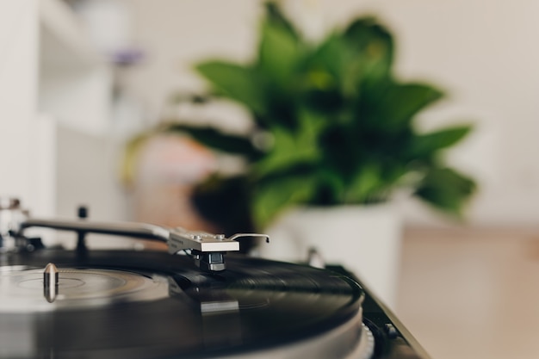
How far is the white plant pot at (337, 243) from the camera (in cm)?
127.7
